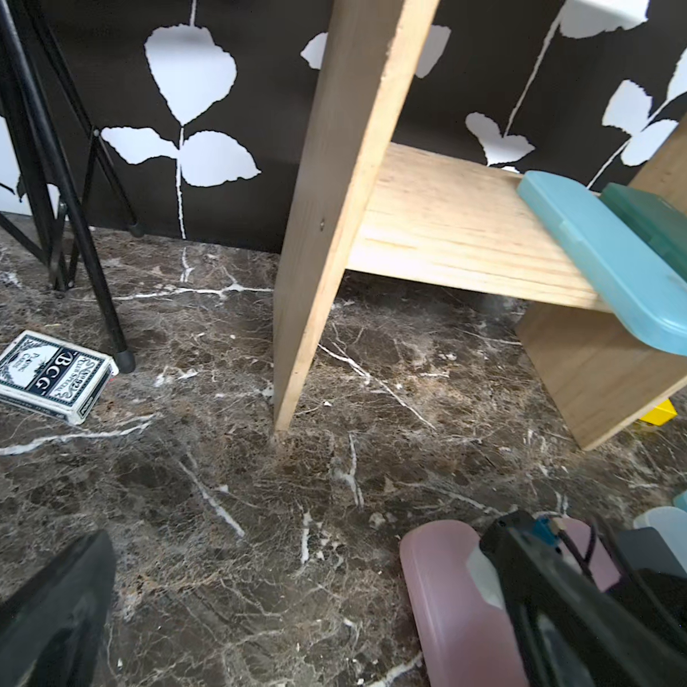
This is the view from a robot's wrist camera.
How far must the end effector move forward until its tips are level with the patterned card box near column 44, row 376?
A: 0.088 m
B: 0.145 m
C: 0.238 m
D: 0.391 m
C: 0.238 m
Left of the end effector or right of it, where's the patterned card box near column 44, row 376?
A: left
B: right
A: left
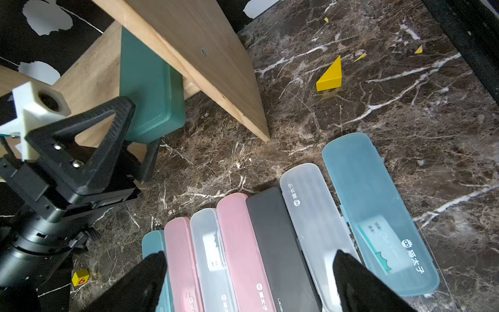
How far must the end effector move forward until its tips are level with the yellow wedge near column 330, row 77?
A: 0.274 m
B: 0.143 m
A: 0.274 m
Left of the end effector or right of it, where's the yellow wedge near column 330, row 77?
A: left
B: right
B: right
